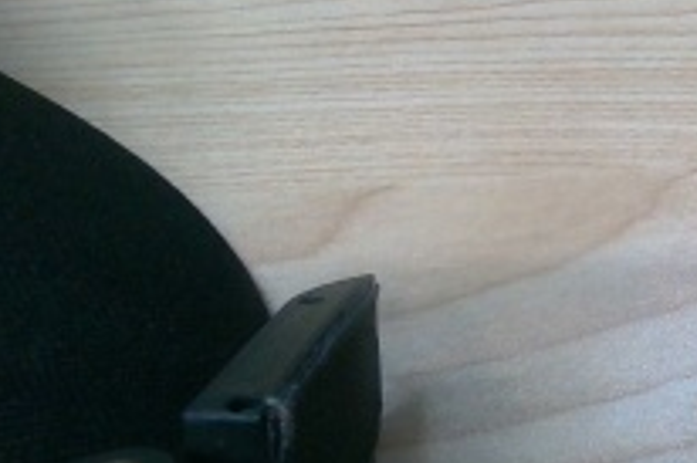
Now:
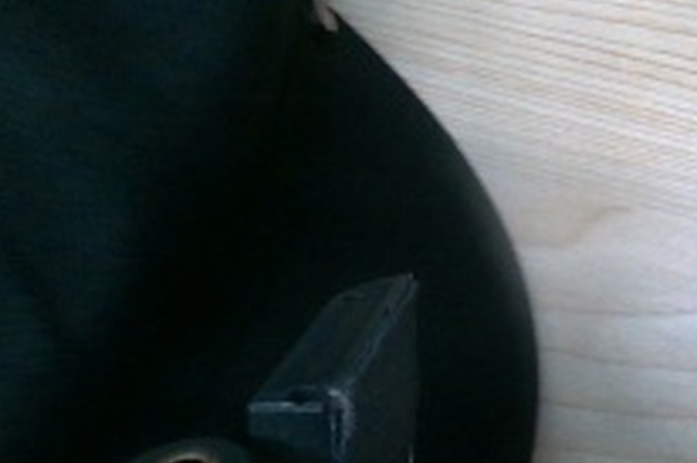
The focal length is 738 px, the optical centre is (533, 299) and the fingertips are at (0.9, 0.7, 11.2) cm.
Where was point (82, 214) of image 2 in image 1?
out of view
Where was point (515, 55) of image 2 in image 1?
[224, 60]
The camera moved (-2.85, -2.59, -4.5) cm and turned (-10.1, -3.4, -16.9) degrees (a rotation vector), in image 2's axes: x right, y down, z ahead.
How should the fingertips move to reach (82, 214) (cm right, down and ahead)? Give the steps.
Same point in image 1: out of view, so can't triangulate
Depth by eye ≈ 13.6 cm
Right of the camera = (x − centre x) × depth ÷ focal length = (82 − 533) × 13.6 ÷ 738 = -8.3 cm
Down from the camera = (y − centre y) × depth ÷ focal length = (214 − 299) × 13.6 ÷ 738 = -1.6 cm
Offset = (right, down, depth) − fingertips = (-8.3, -1.6, 13.6) − (0.9, 0.7, 11.2) = (-9.2, -2.3, 2.4) cm
Between the fingers? no
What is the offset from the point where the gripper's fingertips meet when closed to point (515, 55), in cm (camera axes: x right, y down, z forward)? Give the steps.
Same point in image 1: (224, 60)
Lens distortion: small
Corrected for the turn = (224, 60) rotated by (10.1, 3.4, 16.9) degrees = (357, -167)
Disparity in y = -167 − 55 = -222 px
Pixels from centre = -167 − 299 = -466 px
Depth = (focal length × move down − pixels from centre × move ahead) ÷ disparity = (738 × (-2.59) − (-466) × (-4.5)) ÷ (-222) = (-1911.42 − 2097) ÷ (-222) = -4008.42 ÷ (-222) = 18.1 cm
Right of the camera = (x − centre x) × depth ÷ focal length = (515 − 533) × 18.1 ÷ 738 = -0.4 cm
Down from the camera = (y − centre y) × depth ÷ focal length = (55 − 299) × 18.1 ÷ 738 = -6.0 cm
Offset = (right, down, depth) − fingertips = (-0.4, -6.0, 18.1) − (0.9, 0.7, 11.2) = (-1.3, -6.7, 6.9) cm
Between the fingers? no
